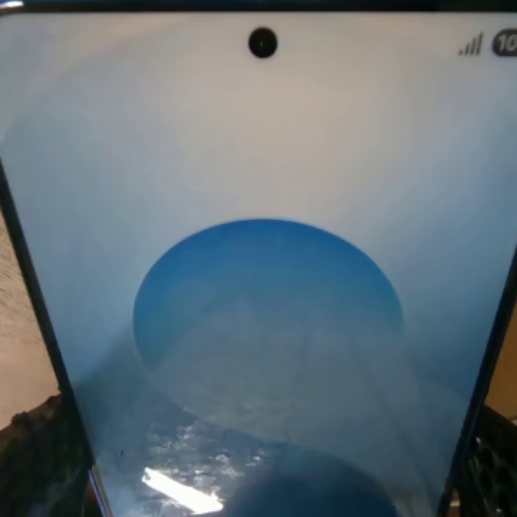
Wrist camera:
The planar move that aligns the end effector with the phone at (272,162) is 0.0 inches to the left and 2.2 inches up.
